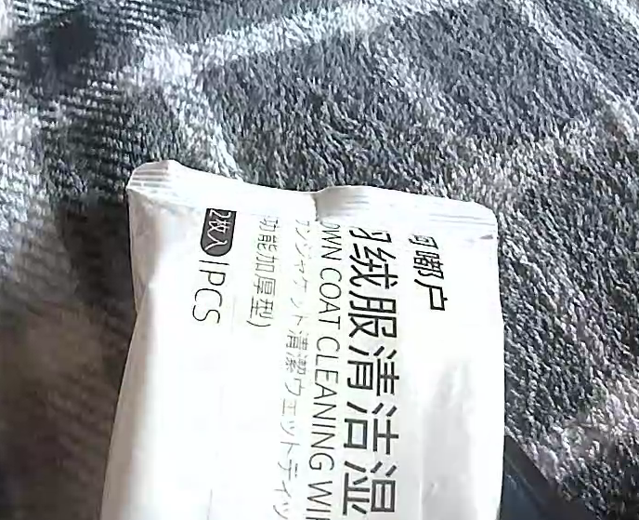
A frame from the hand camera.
The range from the camera to the point at [159, 215] is 117 mm.
The range from the camera to the point at [545, 9] is 243 mm.
The range from the camera to the point at [208, 283] is 111 mm.
The range from the camera to the point at [620, 6] is 256 mm.
The range from the camera to the point at [380, 94] is 208 mm.
